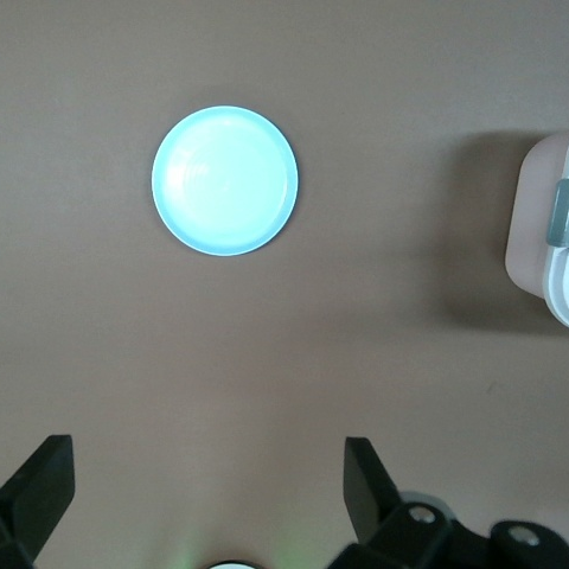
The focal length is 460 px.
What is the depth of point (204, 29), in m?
0.565
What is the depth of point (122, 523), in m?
0.697
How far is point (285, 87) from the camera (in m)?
0.573
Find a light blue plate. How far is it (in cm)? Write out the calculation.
Position in the image: (224, 172)
Edges: (224, 107), (224, 255)
Span in the image = 255 - 107 = 148 px
Actual span ≈ 18.5 cm
Depth = focal length × actual span / span in the image = 460 × 18.5 / 148 = 57.5 cm
